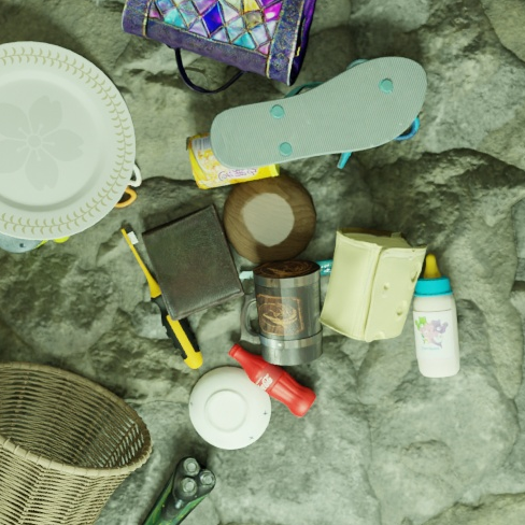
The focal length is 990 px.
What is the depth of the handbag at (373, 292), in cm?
115.0
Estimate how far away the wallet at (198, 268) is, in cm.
120.8
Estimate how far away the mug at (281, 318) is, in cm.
118.7
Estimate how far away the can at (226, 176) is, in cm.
118.7
